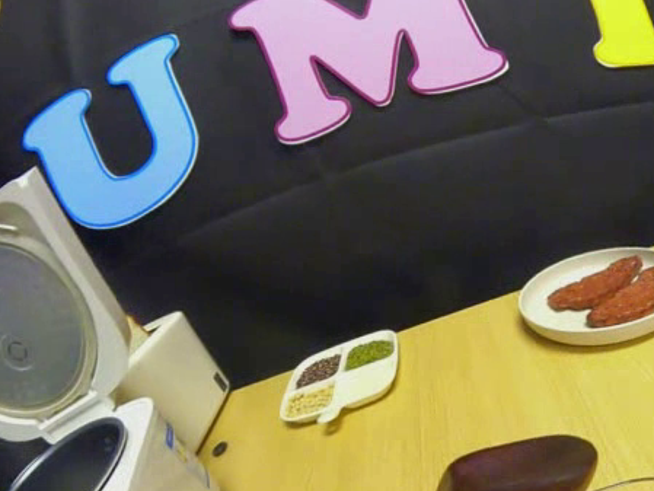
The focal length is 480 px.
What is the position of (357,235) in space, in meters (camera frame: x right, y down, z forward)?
(0.046, -0.018, 0.717)

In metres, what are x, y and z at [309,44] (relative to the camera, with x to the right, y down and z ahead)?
(-0.050, -0.347, 0.655)

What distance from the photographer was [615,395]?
32.7 cm

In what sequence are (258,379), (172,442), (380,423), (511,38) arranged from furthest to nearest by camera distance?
1. (258,379)
2. (511,38)
3. (380,423)
4. (172,442)

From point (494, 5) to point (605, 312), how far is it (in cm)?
56.2

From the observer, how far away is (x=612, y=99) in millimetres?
638

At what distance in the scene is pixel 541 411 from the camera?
0.356 meters

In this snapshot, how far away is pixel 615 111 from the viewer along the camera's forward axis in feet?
2.103

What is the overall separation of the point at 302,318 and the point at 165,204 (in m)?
0.310

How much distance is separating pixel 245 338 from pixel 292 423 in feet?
0.846

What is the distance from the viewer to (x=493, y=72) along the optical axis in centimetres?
64.6

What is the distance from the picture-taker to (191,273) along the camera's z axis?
74.5 centimetres

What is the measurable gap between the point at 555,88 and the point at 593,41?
129 millimetres

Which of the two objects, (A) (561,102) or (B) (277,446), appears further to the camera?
(A) (561,102)

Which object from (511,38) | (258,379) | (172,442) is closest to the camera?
(172,442)

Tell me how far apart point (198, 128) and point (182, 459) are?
1.747ft

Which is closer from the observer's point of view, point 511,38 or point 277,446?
point 277,446

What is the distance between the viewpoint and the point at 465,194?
69.0 centimetres

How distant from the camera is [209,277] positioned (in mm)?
747

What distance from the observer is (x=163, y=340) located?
1.992 feet

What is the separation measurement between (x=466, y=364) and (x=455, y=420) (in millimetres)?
102

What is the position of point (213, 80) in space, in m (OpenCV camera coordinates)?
(-0.192, -0.294, 0.678)

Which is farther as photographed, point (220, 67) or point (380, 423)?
point (220, 67)
